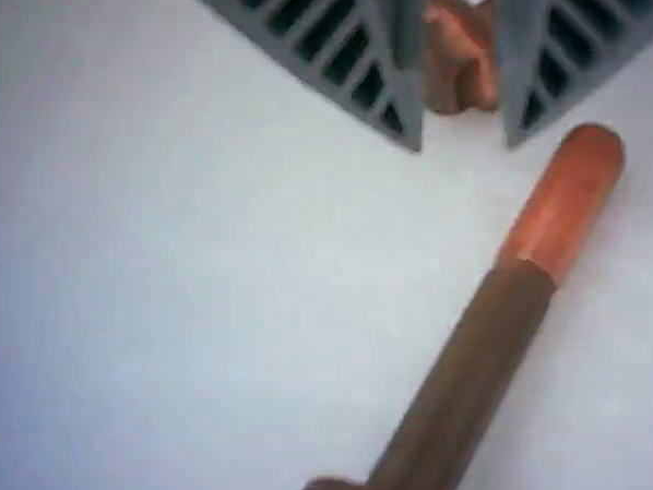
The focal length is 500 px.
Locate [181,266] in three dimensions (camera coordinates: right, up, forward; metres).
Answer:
(-0.050, -0.008, 0.171)

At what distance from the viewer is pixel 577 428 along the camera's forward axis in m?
0.21

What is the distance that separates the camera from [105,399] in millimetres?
192

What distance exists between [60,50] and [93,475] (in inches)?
6.65

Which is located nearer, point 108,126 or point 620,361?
point 108,126

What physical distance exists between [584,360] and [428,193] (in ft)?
0.34

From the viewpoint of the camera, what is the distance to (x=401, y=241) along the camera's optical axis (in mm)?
185

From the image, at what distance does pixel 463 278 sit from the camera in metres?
0.20

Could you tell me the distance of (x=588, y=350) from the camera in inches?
8.27

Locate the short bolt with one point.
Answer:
(460, 45)

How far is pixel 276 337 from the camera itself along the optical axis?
0.20 meters

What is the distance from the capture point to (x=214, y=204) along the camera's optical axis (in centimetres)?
16.4

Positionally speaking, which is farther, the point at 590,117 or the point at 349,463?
the point at 349,463

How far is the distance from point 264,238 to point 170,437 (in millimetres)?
100

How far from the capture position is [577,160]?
0.16 metres

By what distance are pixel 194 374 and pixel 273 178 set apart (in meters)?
0.09

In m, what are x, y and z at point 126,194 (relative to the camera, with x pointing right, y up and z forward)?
(-0.064, 0.016, 0.158)
